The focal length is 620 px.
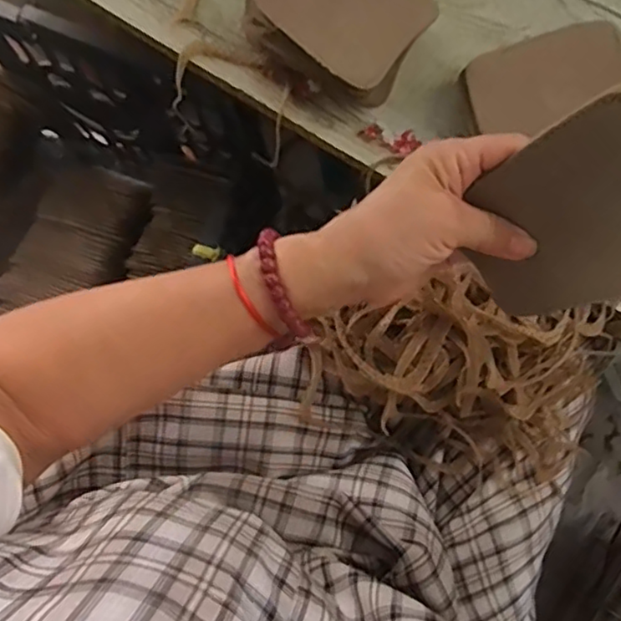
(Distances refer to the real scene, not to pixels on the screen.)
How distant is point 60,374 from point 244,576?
0.14 metres

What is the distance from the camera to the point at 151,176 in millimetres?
828

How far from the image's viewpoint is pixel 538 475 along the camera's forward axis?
1.436 feet

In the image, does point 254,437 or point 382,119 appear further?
point 382,119

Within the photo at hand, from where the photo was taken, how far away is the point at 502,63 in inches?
18.08

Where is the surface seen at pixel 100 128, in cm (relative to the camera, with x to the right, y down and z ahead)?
(-26.4, -22.9, 83.9)

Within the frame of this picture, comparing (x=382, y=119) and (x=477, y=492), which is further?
(x=382, y=119)

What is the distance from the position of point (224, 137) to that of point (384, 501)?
0.44 metres

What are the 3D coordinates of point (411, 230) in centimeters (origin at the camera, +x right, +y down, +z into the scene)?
(5.0, -3.8, 30.2)

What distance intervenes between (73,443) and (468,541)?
0.27 m

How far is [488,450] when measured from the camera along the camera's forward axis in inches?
17.32

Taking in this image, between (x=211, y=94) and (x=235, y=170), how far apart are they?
98mm

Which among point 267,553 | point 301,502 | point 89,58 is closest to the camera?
point 267,553

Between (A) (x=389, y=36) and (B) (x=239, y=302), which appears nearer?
(B) (x=239, y=302)

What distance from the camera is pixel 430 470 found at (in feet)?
1.47

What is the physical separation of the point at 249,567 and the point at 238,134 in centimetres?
51.5

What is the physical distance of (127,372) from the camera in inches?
12.75

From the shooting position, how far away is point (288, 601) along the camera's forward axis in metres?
0.25

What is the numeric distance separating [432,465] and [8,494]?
28.9 cm

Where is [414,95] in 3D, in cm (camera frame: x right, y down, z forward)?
(8.2, -16.5, 49.0)

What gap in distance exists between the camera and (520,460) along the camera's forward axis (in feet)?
1.41

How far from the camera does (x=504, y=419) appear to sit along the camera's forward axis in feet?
1.41

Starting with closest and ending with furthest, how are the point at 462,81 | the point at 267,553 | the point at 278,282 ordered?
the point at 267,553 < the point at 278,282 < the point at 462,81
